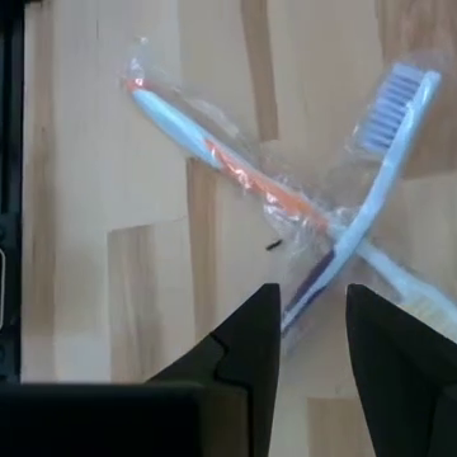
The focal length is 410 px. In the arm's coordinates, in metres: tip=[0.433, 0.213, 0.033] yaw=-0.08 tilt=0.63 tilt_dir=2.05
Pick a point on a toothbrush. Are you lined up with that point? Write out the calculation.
Toothbrush: at (424, 302)
Spot straight below the gripper: (346, 300)
Error right in the picture ≈ 0.026 m
Error up in the picture ≈ 0.000 m
Picture right, in the arm's axes = (cos(yaw), sin(yaw)) = (cos(-0.08), sin(-0.08)) = (0.997, -0.080)
Picture up, in the arm's axes = (-sin(yaw), cos(yaw)) = (0.080, 0.997)
Move = error right × picture right + error up × picture up = 0.026 × (0.997, -0.080) + 0.000 × (0.080, 0.997) = (0.026, -0.002) m
Goal = tip + move = (0.433, 0.213) + (0.026, -0.002) = (0.459, 0.211) m
Distance to move = √(0.026² + (-0.002)²) = 0.026 m
Lined up (within 0.02 m)? 0.026 ≥ 0.02, so no
